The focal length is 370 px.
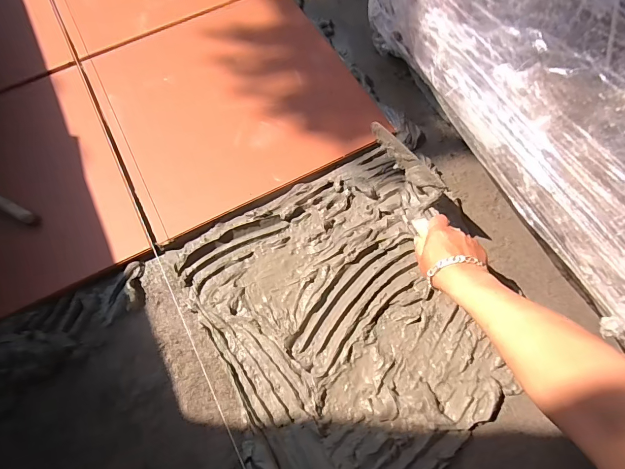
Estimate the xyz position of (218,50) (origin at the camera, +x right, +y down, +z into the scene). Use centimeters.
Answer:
(-20.7, -39.7, 82.3)

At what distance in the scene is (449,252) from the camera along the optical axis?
494mm

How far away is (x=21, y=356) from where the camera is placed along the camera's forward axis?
0.549 metres

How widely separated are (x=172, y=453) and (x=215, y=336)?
0.180m

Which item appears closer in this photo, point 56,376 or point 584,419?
point 584,419

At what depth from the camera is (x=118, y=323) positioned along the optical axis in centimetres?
59.2

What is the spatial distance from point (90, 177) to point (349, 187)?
0.488 m

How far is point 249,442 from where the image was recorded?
0.530 meters

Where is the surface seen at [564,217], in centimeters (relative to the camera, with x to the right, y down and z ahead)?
(28.7, -1.8, 43.8)

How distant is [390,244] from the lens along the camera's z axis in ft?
2.153

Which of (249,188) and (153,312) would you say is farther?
(249,188)

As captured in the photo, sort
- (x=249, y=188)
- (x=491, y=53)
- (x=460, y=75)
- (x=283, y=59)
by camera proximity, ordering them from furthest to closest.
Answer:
1. (x=283, y=59)
2. (x=249, y=188)
3. (x=460, y=75)
4. (x=491, y=53)

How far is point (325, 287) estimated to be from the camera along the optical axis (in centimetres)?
62.4

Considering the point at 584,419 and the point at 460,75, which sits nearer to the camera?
the point at 584,419

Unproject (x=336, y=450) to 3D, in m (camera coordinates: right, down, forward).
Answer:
(0.034, 0.316, 0.525)

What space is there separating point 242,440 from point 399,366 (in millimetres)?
266

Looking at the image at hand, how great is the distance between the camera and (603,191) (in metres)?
0.388

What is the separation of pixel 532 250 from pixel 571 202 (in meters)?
0.262

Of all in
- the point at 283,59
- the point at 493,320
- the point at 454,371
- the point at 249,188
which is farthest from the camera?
the point at 283,59

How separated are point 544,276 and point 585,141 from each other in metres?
0.323

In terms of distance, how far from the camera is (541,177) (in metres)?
0.447

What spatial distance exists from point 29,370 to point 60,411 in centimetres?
8.2

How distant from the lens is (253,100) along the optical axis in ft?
2.541
